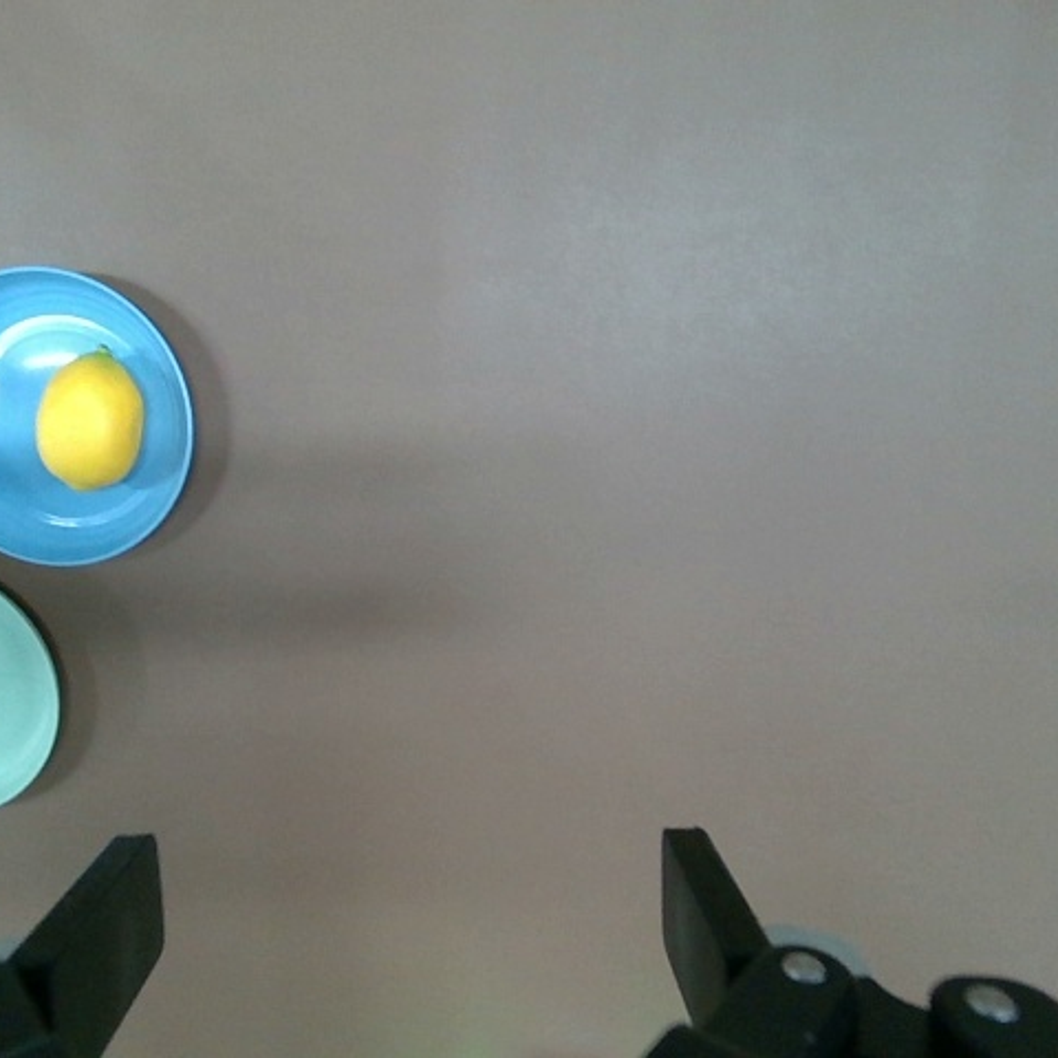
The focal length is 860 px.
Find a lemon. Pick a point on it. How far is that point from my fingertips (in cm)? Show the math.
Where the fingertips would meet: pixel (414, 843), depth ~ 16.4 cm
Lemon: pixel (91, 408), depth ~ 52.2 cm
Forward = object depth - fingertip depth = 52.2 - 16.4 = 35.8 cm
Right of the fingertips ~ -22.2 cm
Down from the fingertips ~ -13.6 cm
Straight-line distance = sqrt(forward**2 + right**2 + down**2) = sqrt(35.8**2 + (-22.2)**2 + (-13.6)**2) = 44.3 cm
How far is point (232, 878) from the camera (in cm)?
65.2
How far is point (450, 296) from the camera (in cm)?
55.3
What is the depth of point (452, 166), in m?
0.537
